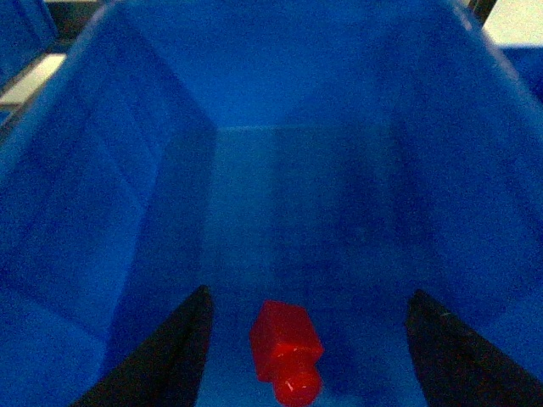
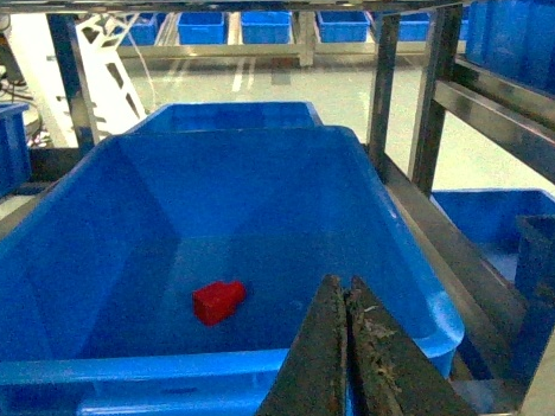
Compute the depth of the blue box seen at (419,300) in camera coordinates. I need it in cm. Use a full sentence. From the lens, the blue box seen at (419,300) is about 31.4 cm away.
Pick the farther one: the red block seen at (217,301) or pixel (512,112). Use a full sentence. Given the red block seen at (217,301) and pixel (512,112), the farther one from the lens is pixel (512,112).
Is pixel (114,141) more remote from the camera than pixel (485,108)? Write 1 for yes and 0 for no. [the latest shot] 0
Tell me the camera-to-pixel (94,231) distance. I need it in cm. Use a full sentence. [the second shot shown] Relative to the camera, pixel (94,231) sits at a depth of 54.2 cm.
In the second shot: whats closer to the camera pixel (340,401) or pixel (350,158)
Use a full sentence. Pixel (340,401) and pixel (350,158) differ in depth, and the closer of them is pixel (340,401).
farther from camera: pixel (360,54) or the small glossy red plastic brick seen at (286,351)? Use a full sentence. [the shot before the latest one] Comparing pixel (360,54) with the small glossy red plastic brick seen at (286,351), the object at greater depth is pixel (360,54).
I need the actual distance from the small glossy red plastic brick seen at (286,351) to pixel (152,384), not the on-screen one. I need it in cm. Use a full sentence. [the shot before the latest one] The small glossy red plastic brick seen at (286,351) and pixel (152,384) sit about 16.2 cm from each other.
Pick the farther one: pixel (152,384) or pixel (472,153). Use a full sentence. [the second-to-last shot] For pixel (152,384) versus pixel (472,153), the deeper object is pixel (472,153).
